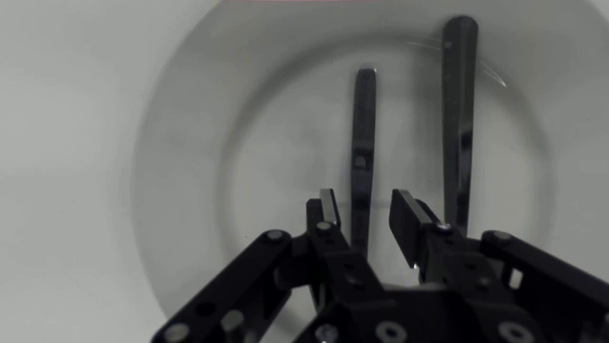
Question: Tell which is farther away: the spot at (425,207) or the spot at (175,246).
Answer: spot at (175,246)

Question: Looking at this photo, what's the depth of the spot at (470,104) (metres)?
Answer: 0.159

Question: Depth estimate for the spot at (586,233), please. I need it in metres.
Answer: 0.168

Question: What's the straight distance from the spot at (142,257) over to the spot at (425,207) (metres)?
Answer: 0.144

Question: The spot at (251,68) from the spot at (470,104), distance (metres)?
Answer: 0.110

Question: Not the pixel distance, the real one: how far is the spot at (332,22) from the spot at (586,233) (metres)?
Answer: 0.169

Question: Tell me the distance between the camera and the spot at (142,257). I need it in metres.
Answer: 0.172

